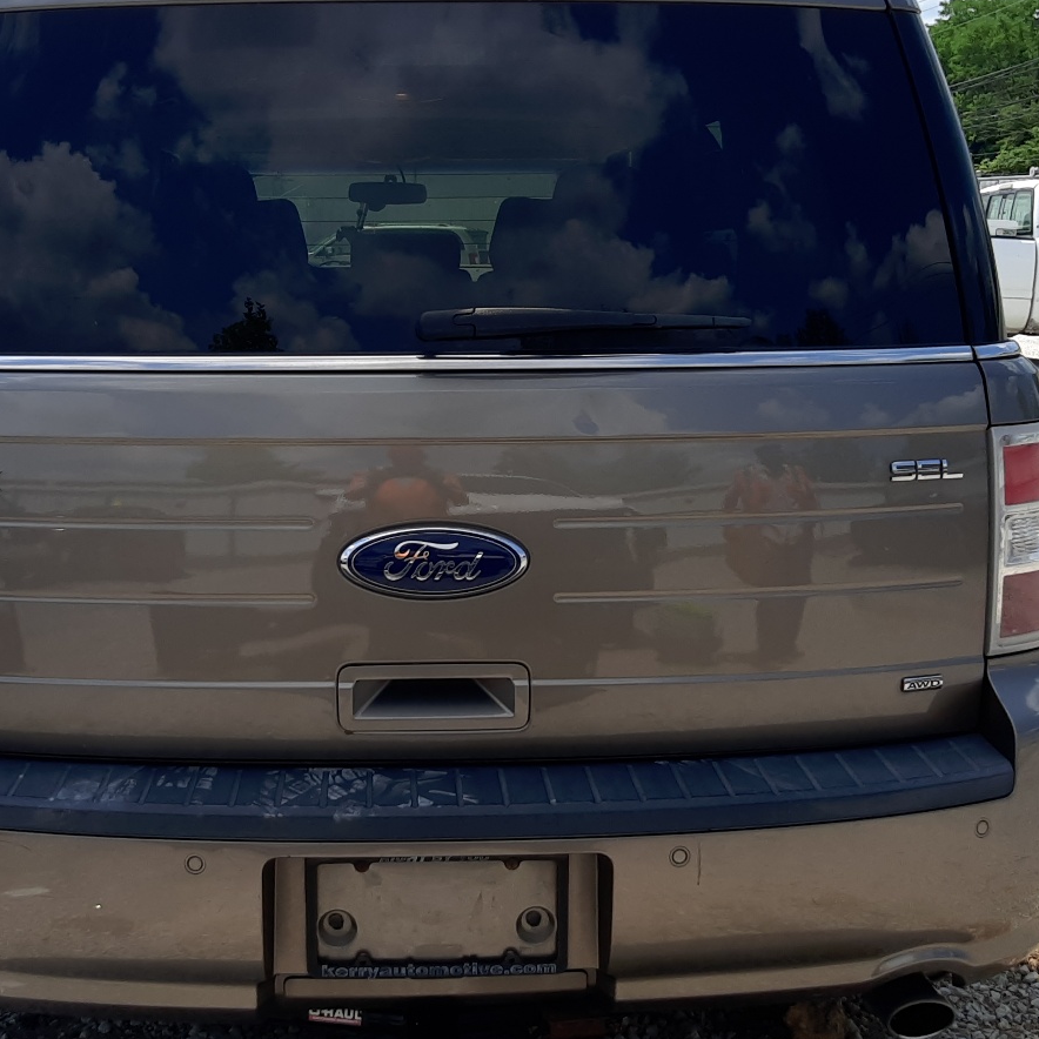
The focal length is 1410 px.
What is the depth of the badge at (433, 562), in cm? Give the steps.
Endpoints: (338, 562), (527, 562)
Real size ≈ 22.5 cm
Size in pixels = 527 - 338 = 189 px
Distance = focal length * real size / size in pixels = 1410 * 22.5 / 189 = 167.9 cm
